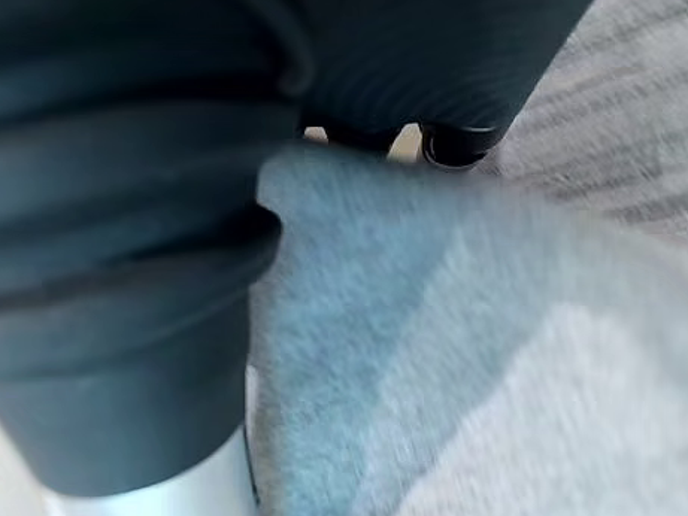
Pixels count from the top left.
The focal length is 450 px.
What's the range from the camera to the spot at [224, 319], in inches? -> That's 2.5 inches.
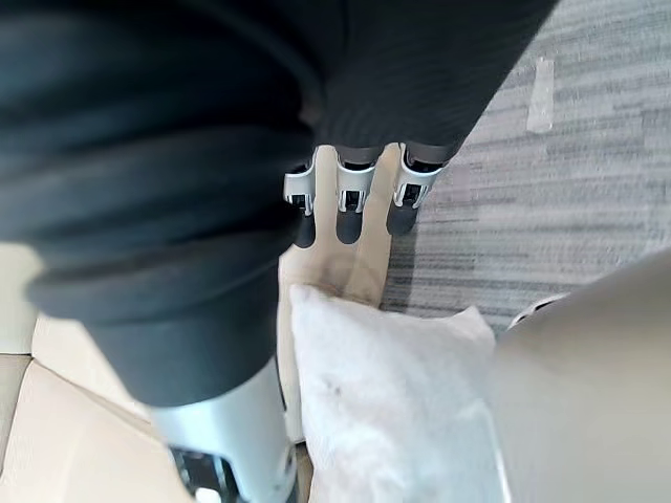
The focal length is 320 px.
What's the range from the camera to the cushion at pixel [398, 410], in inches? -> That's 12.9 inches.
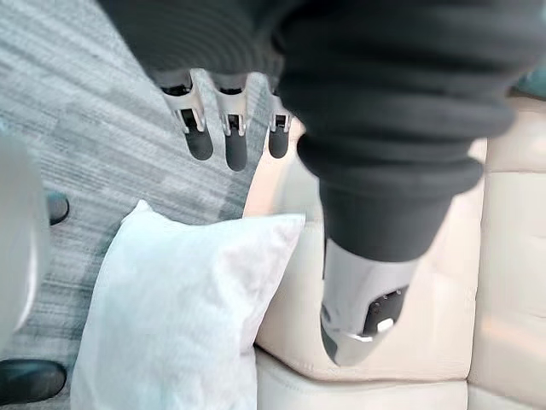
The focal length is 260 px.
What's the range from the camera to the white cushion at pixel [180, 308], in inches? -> That's 12.3 inches.
